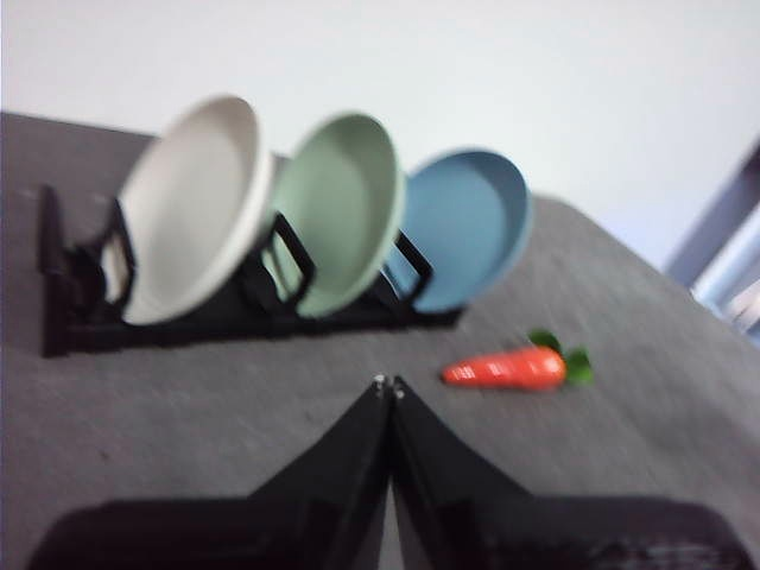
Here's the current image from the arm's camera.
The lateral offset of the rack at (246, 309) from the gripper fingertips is 136 mm left.
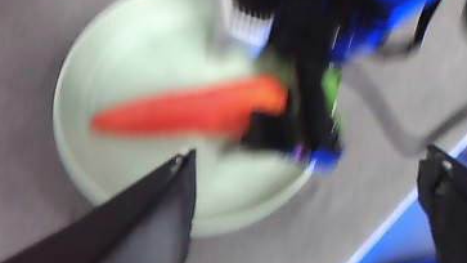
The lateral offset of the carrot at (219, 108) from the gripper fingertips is 67 mm left.
